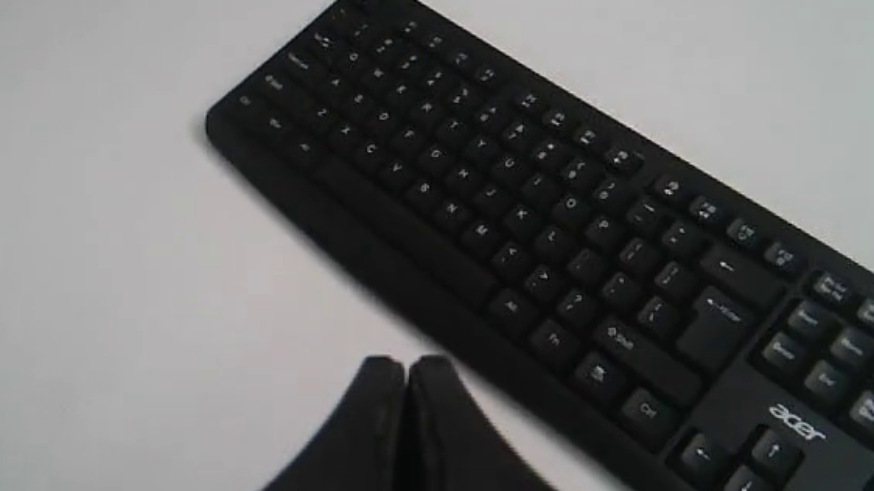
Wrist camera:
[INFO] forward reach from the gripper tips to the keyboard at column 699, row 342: 19 centimeters
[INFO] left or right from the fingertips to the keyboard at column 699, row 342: right
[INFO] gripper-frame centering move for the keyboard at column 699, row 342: 13 centimeters right, 8 centimeters down
